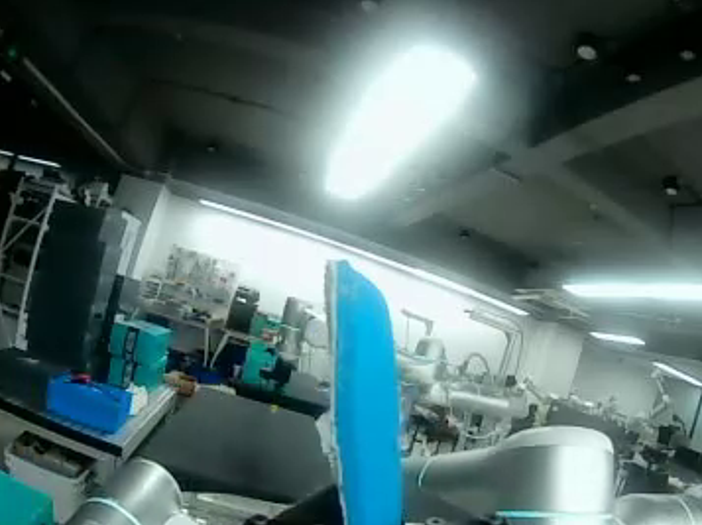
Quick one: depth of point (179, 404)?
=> ~65.2 in
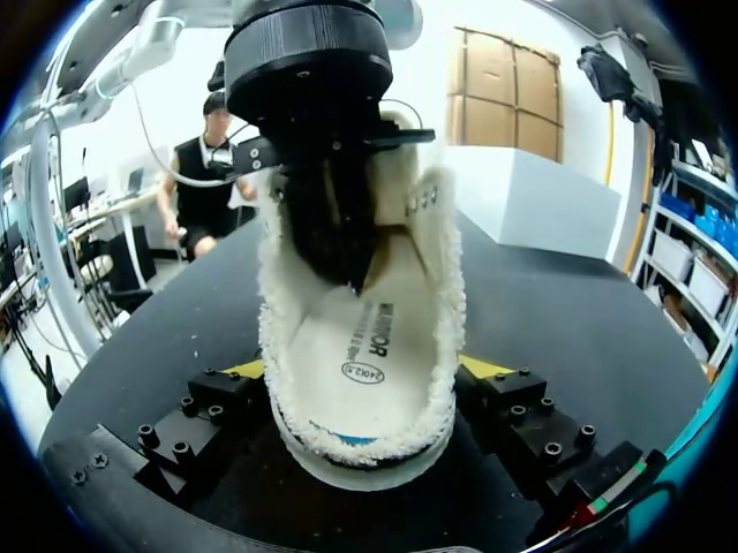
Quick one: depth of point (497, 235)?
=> ~12.6 in
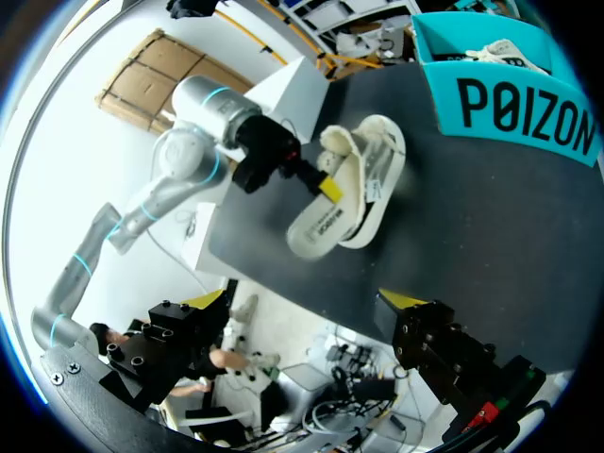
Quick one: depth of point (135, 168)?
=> ~39.9 in
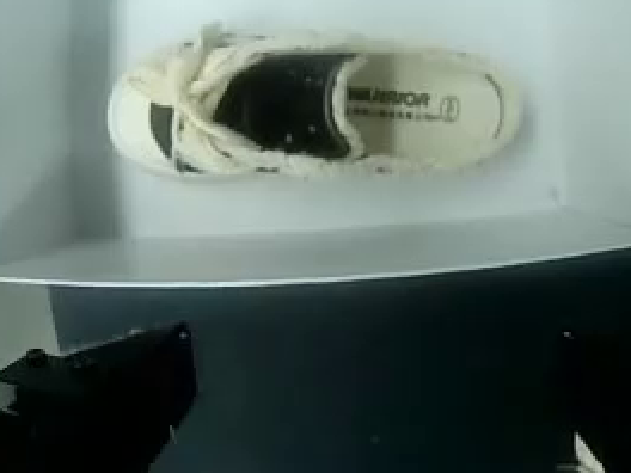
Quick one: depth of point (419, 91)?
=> ~11.9 in
